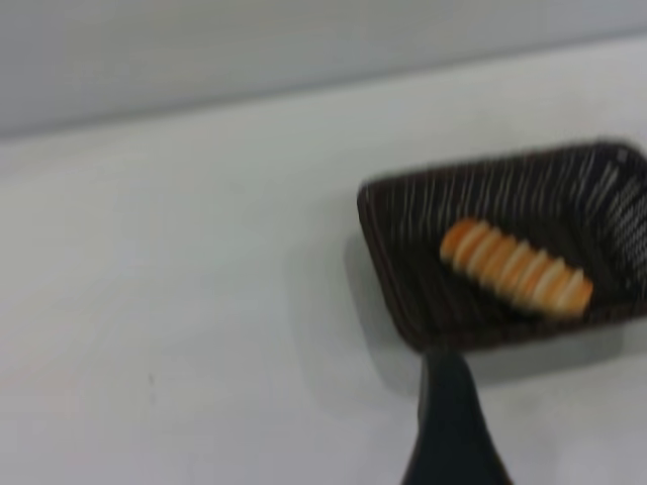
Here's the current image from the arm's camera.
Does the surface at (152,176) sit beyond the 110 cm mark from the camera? No
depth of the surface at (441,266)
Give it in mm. ~648 mm
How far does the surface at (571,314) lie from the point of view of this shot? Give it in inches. ~22.2 in
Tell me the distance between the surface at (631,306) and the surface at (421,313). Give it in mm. ~188 mm
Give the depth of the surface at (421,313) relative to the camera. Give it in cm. ~61.7 cm
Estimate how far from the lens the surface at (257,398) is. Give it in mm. ~574 mm
